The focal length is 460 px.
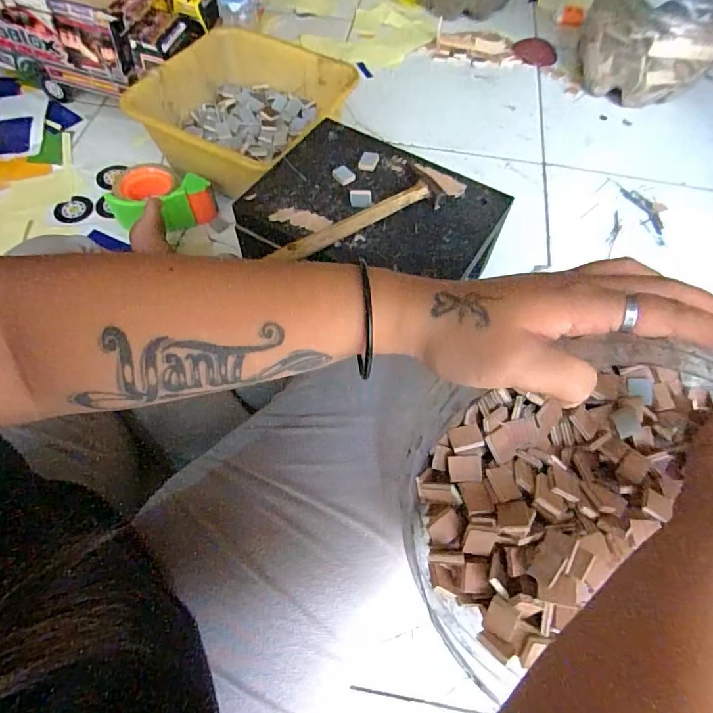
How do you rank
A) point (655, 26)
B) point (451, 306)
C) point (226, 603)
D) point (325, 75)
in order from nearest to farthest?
point (451, 306) < point (226, 603) < point (325, 75) < point (655, 26)

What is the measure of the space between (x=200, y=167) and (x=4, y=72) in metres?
0.531

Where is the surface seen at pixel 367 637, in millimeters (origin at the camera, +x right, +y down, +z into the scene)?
(11, 284, 455)

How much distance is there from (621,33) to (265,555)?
103.8cm

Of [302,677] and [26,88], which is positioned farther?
[26,88]

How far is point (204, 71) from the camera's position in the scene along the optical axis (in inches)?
30.23

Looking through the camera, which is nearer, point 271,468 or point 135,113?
point 271,468

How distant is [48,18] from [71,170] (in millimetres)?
209

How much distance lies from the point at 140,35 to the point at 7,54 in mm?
246

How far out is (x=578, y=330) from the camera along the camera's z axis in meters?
0.212

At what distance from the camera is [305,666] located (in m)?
0.299

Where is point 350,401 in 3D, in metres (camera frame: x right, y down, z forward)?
(-0.005, 0.035, 0.341)

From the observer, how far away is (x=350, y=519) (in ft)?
1.049

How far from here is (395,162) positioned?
60.2 cm

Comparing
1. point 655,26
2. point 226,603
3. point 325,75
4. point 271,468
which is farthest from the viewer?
point 655,26

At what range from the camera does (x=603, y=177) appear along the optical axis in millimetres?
836

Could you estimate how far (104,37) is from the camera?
72.1 centimetres

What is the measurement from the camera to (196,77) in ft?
2.508

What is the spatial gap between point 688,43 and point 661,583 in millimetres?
961

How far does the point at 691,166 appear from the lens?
0.844 meters

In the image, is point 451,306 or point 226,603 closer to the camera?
point 451,306

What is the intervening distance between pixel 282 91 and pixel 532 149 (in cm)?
44.7

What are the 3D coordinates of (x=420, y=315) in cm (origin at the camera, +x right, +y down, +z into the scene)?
(3.0, -1.8, 22.0)
